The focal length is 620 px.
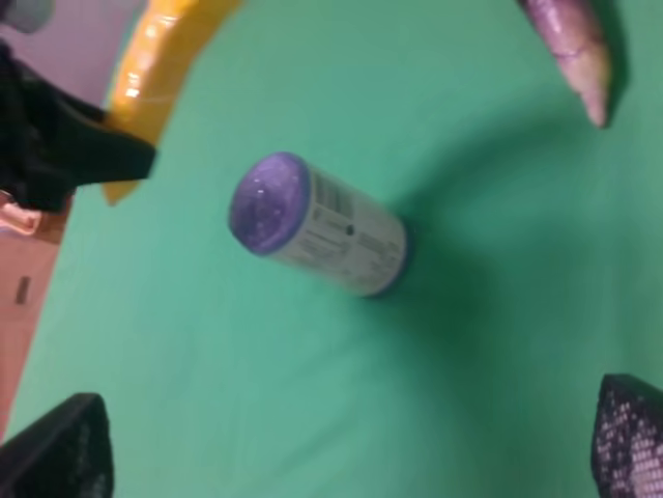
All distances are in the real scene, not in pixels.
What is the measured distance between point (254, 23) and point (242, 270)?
274 millimetres

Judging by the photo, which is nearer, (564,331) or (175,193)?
(564,331)

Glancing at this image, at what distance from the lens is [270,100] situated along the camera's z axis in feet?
1.906

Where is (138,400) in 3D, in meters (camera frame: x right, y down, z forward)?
(-0.172, 0.132, 0.569)

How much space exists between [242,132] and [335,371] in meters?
0.270

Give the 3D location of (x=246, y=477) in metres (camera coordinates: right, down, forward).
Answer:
(-0.060, 0.161, 0.454)

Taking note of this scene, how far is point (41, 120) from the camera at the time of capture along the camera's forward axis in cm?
27.0

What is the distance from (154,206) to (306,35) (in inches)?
9.33

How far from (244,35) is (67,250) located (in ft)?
1.104

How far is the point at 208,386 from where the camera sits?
51.2 centimetres

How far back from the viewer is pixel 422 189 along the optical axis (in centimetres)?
43.0

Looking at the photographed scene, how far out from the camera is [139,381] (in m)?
0.577

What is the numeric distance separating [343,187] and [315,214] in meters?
0.038

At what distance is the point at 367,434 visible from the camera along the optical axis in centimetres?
39.8

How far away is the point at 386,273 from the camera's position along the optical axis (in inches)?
16.06

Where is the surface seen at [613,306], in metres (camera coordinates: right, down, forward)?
(0.147, 0.027, 0.325)

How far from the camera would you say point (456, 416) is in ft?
1.190

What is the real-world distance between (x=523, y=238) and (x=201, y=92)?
0.424 metres

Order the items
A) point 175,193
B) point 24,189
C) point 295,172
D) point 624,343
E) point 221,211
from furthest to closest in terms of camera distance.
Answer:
point 175,193, point 221,211, point 295,172, point 624,343, point 24,189

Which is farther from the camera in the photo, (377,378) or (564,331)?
(377,378)

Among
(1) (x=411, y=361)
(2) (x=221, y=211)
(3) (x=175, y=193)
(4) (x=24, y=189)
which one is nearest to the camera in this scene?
(4) (x=24, y=189)

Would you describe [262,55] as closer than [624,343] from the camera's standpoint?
No

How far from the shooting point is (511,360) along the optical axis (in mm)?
351
